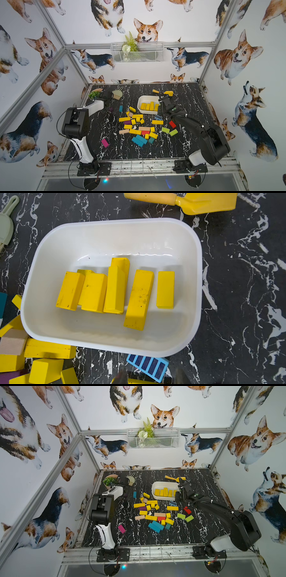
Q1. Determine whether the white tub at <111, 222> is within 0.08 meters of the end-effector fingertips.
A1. no

